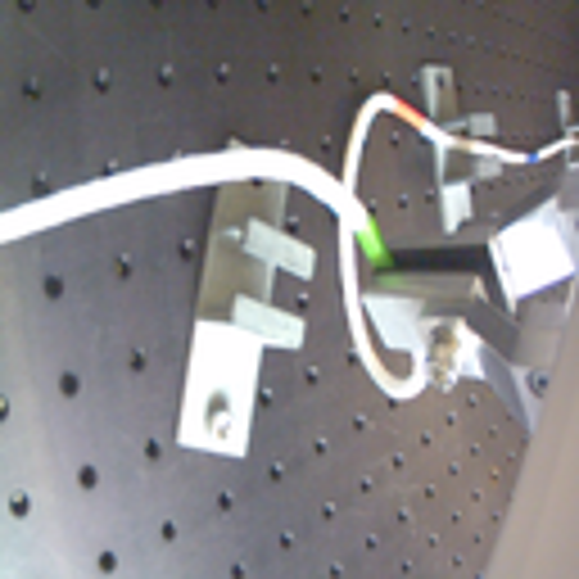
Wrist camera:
Question: Do you have the fixture in sight?
Answer: yes

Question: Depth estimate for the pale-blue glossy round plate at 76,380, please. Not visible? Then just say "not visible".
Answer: not visible

